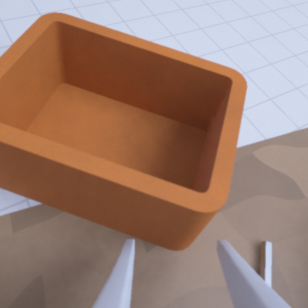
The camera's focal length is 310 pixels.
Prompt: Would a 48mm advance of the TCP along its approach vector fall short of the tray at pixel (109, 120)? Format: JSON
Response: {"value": true}

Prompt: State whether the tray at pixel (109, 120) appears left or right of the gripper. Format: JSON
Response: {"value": "left"}

